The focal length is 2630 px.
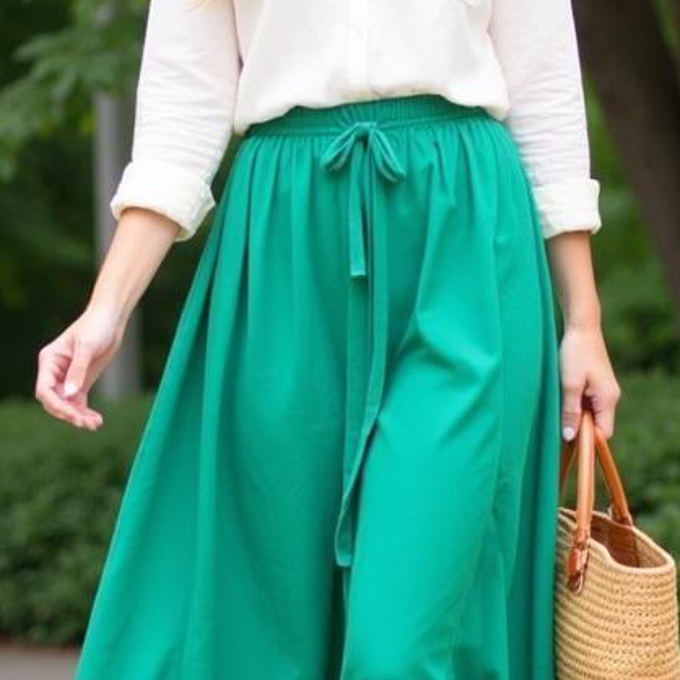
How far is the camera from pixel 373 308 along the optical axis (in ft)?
11.6

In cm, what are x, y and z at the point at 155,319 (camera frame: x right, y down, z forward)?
(-227, -25, 3234)

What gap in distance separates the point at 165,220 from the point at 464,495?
2.05 ft

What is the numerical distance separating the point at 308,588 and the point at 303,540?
0.06m

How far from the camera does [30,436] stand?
39.5 ft

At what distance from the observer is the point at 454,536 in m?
3.36

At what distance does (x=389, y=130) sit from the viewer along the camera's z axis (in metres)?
3.58

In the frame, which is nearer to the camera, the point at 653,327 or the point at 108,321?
the point at 108,321

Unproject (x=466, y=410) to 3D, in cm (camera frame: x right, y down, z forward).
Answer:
(16, 9, 341)

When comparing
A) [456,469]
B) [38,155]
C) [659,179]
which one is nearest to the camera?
[456,469]

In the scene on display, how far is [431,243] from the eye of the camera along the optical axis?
137 inches

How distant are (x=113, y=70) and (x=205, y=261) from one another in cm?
649

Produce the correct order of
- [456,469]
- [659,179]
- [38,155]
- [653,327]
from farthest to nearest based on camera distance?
[38,155], [653,327], [659,179], [456,469]

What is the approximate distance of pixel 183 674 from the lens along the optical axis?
3.56 m

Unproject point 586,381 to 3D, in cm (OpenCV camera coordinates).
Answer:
(35, 6, 369)

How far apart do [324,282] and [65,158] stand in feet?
77.8

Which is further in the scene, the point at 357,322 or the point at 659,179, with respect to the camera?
the point at 659,179

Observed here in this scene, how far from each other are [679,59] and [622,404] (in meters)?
1.81

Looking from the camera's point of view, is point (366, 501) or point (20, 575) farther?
point (20, 575)

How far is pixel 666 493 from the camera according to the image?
9.17 meters

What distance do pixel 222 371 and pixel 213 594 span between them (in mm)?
302

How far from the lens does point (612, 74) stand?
11.3 metres

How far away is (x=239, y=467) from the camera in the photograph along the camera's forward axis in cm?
359
